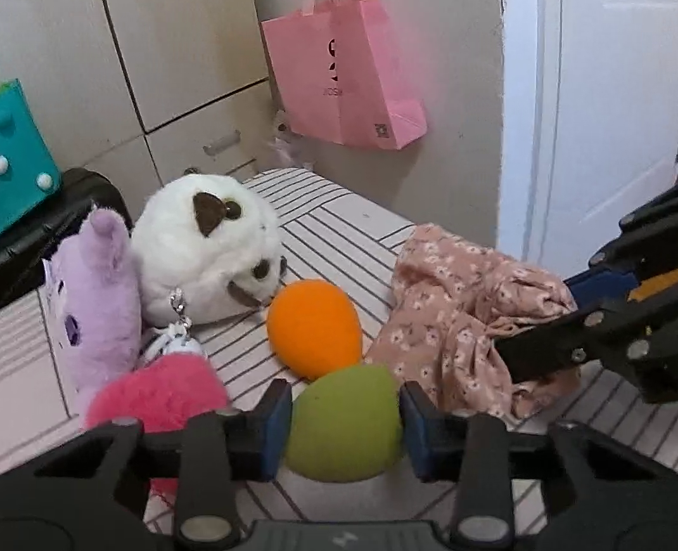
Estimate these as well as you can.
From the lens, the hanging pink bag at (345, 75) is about 0.770 meters away.
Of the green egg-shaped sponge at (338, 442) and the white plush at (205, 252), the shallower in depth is the green egg-shaped sponge.
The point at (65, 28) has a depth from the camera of 0.706 meters.
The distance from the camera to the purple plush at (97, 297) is 0.184 meters.
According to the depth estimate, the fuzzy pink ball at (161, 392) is 0.165 meters from the camera.
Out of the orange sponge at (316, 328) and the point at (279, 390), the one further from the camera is the orange sponge at (316, 328).
